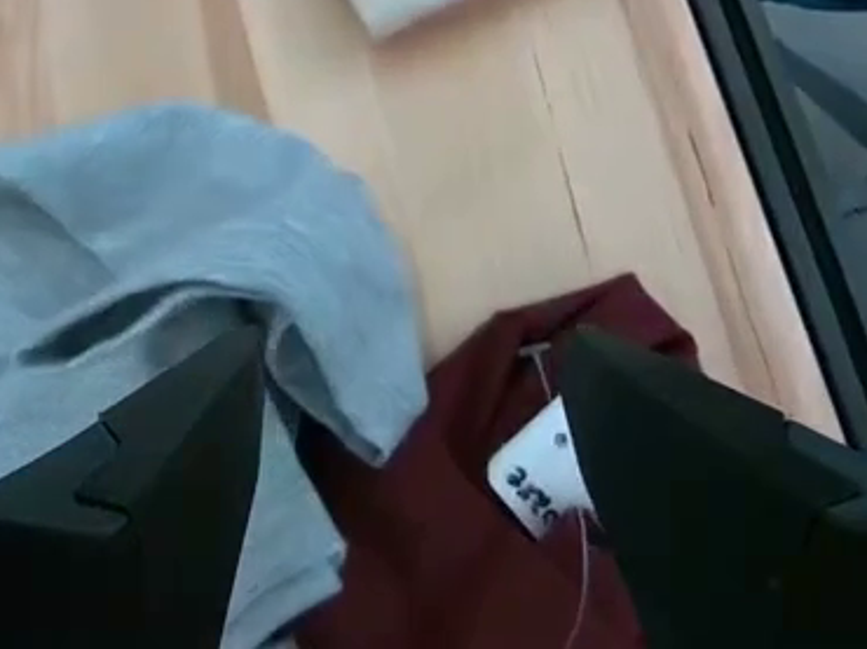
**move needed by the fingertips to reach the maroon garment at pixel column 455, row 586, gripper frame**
Relative to the jaws and in their own frame, the maroon garment is 1.3 centimetres to the right, 6.3 centimetres down and 2.1 centimetres forward.

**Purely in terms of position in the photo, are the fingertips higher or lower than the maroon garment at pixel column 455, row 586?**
The fingertips are higher in the photo.

